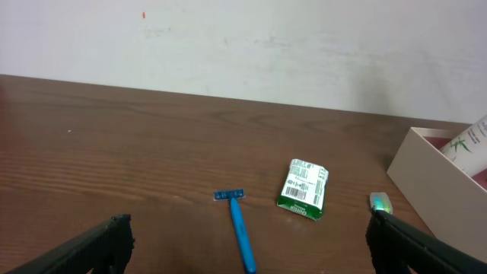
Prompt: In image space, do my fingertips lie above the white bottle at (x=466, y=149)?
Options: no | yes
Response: no

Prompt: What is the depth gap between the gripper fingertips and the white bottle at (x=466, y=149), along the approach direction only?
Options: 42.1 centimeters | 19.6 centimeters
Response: 19.6 centimeters

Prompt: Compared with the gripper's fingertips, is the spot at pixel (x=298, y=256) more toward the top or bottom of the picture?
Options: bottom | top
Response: bottom

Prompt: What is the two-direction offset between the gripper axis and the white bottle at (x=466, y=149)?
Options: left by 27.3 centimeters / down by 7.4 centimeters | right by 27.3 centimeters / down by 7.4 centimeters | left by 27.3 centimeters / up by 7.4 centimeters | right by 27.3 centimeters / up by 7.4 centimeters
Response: right by 27.3 centimeters / down by 7.4 centimeters

